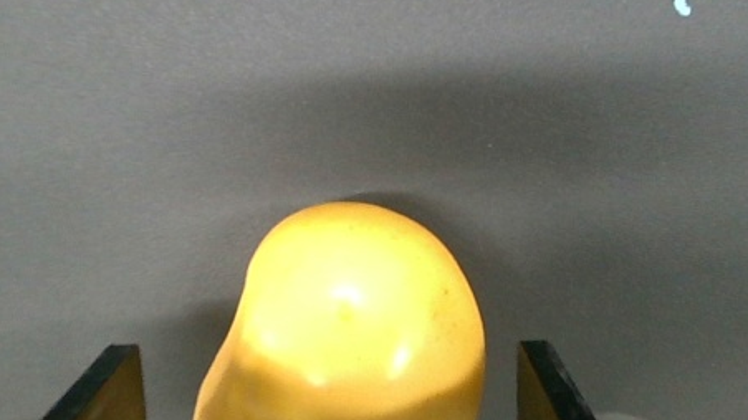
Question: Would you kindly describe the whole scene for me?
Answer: A glossy yellow object with a rounded, slightly lopsided shape sits on a grey surface at the bottom of the view. The tips of two gripper fingers reach in on either side of it. There is a small pale mark near the top right corner and part of something whitish at the bottom edge.

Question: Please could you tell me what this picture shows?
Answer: It shows a smooth yellow, fruit-like object on a grey surface, with a gripper finger visible on each side of it.

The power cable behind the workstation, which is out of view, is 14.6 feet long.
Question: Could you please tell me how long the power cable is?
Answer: 14.6 feet

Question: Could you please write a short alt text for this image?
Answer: A shiny, rounded yellow object rests on a plain grey surface.

